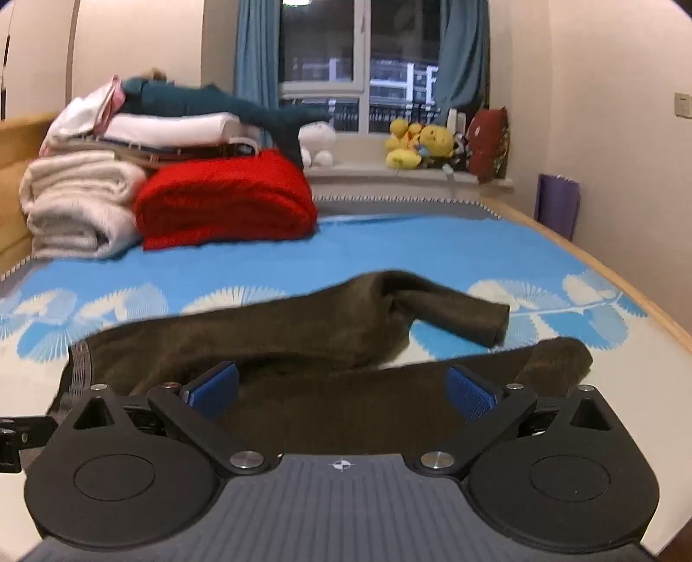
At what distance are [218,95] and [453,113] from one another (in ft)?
4.435

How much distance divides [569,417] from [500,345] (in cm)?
51.7

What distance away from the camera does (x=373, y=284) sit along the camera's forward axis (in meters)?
0.561

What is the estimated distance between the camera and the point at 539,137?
4.122 feet

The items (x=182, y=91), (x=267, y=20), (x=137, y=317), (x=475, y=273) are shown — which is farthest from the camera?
(x=267, y=20)

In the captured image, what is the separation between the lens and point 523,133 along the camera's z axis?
4.142ft

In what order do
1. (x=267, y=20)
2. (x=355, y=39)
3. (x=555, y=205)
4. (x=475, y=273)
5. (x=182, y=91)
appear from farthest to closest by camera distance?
(x=355, y=39) → (x=267, y=20) → (x=555, y=205) → (x=182, y=91) → (x=475, y=273)

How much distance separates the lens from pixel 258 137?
3.498ft

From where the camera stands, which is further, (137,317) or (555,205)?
(555,205)

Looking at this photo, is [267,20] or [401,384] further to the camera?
[267,20]

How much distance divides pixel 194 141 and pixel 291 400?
856 millimetres

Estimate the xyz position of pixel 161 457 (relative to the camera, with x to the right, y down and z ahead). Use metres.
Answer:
(-0.036, 0.034, 0.052)

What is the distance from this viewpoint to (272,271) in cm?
79.0

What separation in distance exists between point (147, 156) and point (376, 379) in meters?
0.984

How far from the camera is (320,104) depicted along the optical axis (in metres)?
1.988

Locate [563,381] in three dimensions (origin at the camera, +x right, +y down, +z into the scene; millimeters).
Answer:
(337, 143, 393)

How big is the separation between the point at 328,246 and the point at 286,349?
0.515 m

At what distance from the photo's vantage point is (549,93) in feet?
3.780

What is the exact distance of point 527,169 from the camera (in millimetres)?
1326

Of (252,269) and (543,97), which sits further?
(543,97)

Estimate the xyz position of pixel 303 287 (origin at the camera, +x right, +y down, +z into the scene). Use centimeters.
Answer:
(-8.2, 0.0, 71.9)

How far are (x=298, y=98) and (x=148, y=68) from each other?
1.113 m

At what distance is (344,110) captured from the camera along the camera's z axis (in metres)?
2.023
